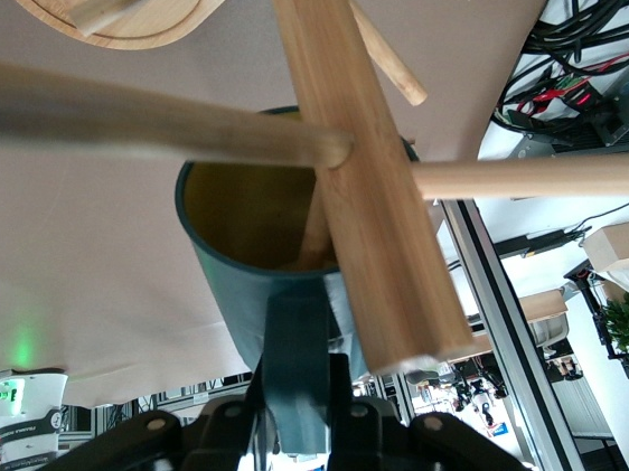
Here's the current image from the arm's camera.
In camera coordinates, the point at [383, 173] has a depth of 4.3 inches.
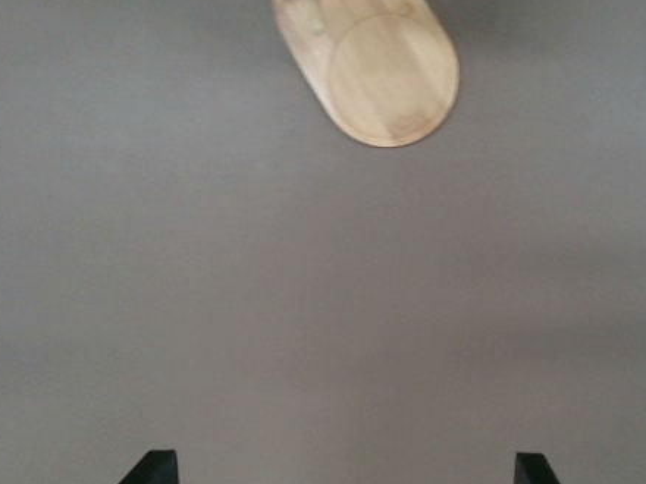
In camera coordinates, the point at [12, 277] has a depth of 25.4 inches.
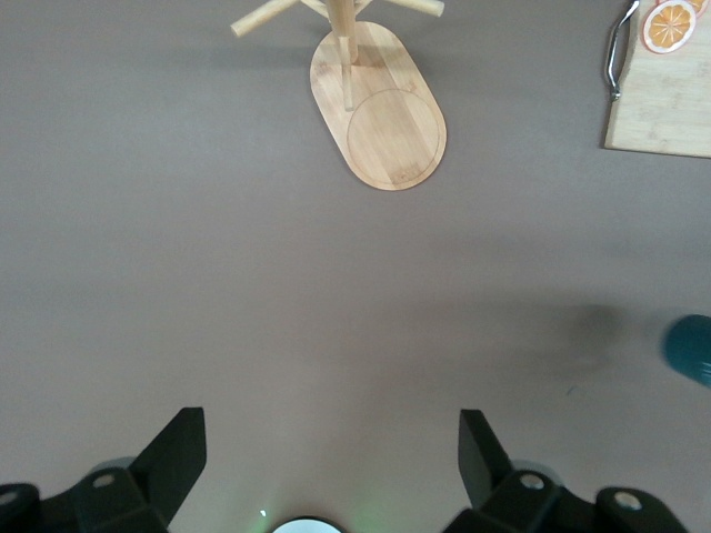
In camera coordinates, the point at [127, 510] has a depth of 3.5 inches.
